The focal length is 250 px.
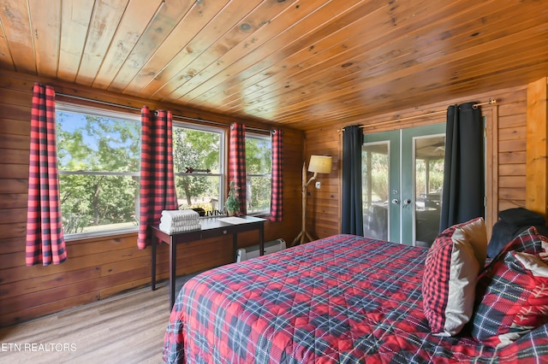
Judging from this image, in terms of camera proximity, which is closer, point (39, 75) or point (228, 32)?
point (228, 32)

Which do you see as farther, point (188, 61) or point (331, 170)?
point (331, 170)

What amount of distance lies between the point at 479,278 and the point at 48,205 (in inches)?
124

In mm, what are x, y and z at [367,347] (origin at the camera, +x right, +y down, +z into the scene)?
(348, 614, 924)

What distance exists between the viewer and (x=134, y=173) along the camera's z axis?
2887mm

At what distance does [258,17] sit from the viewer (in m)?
1.45

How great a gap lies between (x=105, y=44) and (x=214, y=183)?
82.3 inches

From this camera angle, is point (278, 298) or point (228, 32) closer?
point (278, 298)

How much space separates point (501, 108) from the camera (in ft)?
8.63

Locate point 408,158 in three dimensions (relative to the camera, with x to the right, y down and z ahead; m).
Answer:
(1.81, -0.32, 3.35)

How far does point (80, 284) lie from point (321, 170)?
10.9ft

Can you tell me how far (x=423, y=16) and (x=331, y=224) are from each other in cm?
331

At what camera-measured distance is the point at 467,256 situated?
1.00 metres

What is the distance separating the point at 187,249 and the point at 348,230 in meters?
2.40

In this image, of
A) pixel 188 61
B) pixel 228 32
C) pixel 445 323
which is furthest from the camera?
pixel 188 61

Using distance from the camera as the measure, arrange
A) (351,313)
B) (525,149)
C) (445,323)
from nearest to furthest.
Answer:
(445,323) → (351,313) → (525,149)

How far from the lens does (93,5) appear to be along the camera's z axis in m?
1.36

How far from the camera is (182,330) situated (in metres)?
1.49

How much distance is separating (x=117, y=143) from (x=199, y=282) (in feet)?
6.92

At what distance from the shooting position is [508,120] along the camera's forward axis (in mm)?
2590

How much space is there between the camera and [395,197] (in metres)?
3.50

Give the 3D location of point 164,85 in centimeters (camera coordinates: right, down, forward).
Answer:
(-110, -97, 250)

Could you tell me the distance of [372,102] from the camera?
303 cm
